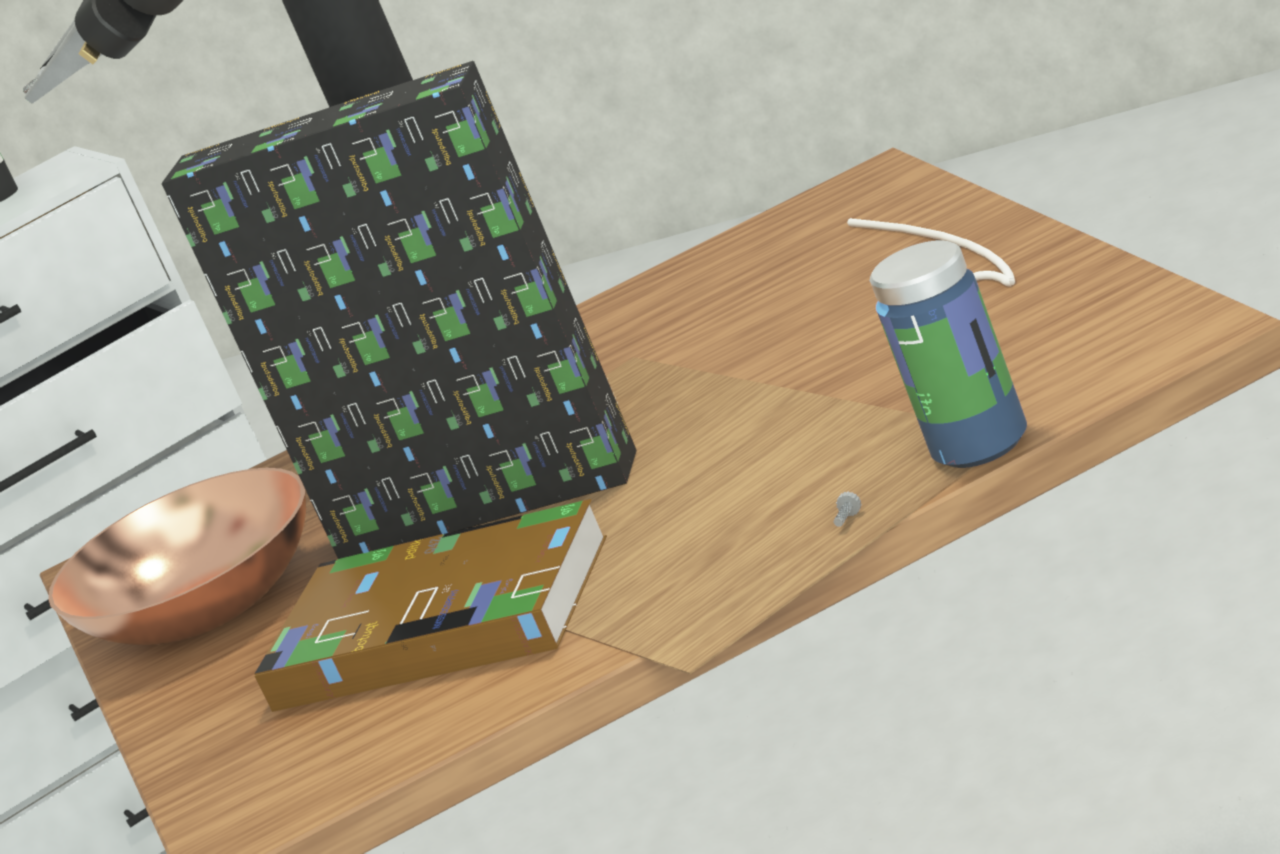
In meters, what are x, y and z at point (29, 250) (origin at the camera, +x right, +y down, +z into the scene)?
(-0.703, -0.203, 3.407)

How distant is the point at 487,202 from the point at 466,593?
24.4 cm

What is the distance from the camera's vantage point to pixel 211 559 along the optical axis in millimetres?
2026

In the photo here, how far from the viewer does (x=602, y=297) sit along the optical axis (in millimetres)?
2224

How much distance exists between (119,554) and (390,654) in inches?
13.54

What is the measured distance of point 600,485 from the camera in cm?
190.3

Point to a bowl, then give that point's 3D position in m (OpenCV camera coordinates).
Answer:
(184, 558), at (-0.313, 0.090, 2.030)

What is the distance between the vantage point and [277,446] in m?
4.753

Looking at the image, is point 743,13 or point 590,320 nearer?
point 590,320

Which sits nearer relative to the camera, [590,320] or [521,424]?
[521,424]

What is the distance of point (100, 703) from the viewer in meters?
1.904

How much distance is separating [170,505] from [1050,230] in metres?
0.633

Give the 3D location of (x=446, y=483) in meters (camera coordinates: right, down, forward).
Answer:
(-0.125, 0.037, 1.917)

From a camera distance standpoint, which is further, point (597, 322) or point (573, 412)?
point (597, 322)

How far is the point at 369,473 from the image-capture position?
192.2cm

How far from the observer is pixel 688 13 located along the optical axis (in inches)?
187.18

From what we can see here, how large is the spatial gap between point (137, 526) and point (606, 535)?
37.9cm

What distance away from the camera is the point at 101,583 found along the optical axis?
2.006m

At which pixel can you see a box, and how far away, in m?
[403, 313], 1.866 m
